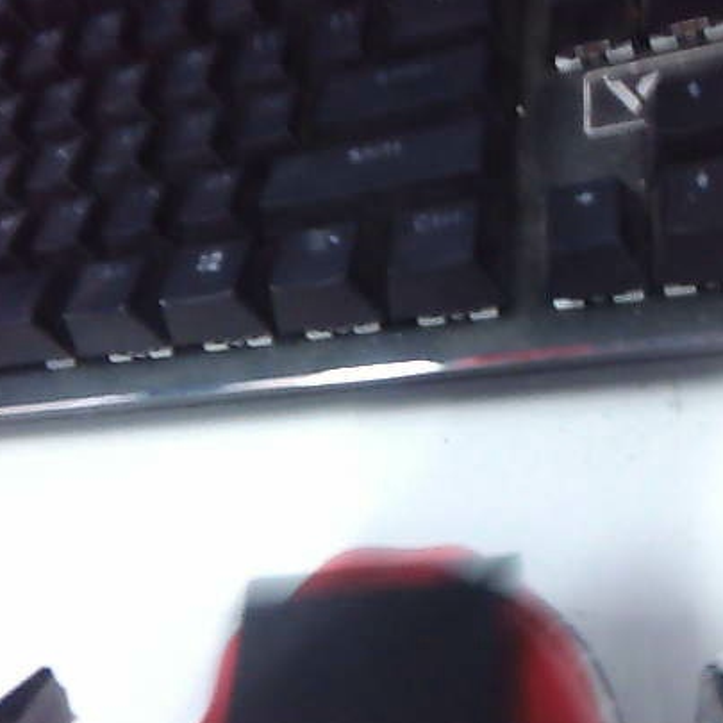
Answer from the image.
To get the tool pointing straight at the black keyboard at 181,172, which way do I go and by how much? 2.1 inches to the left and 0.9 inches up, then it's aligned.
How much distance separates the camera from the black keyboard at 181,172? Depth: 7.2 inches.
